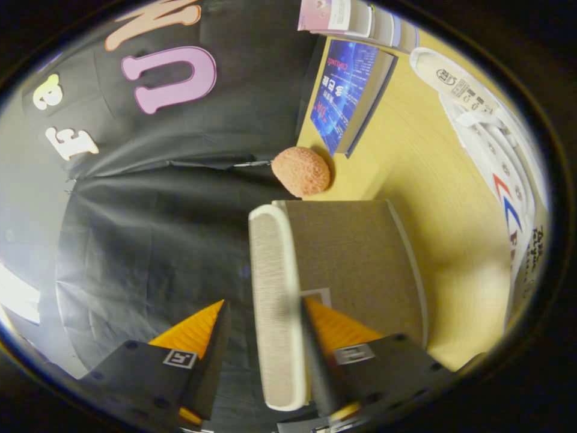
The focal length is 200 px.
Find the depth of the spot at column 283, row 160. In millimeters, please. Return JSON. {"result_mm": 474}
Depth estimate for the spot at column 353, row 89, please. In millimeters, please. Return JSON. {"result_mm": 240}
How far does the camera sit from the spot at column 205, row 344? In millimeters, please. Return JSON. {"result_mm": 73}
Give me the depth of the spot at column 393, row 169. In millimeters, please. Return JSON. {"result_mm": 253}
